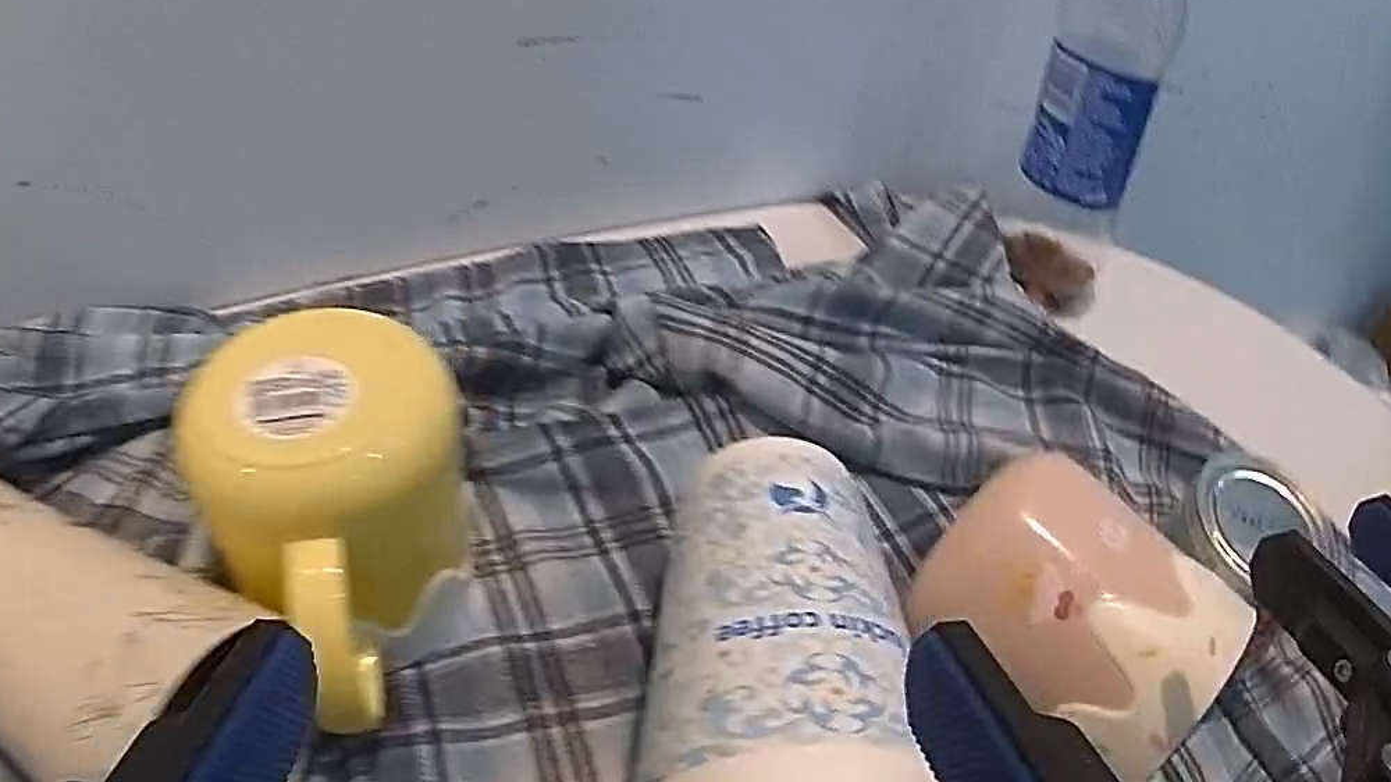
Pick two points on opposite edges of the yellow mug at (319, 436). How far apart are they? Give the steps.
Actual size ≈ 10.2 cm
Edges: (264, 322), (409, 624)
Size in the image = √((409 − 264)² + (624 − 322)²) = 335 px
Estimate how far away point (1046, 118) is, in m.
0.387
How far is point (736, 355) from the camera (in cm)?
34.0
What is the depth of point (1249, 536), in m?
0.227
